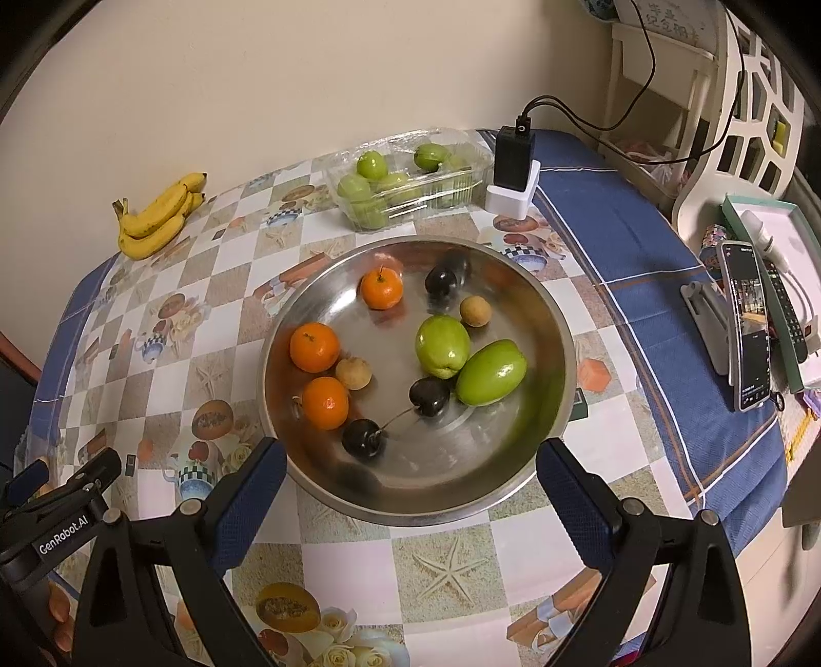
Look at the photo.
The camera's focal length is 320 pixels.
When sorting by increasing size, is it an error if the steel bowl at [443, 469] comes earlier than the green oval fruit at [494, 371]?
yes
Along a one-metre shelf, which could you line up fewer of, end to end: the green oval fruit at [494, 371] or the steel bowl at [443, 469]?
the steel bowl
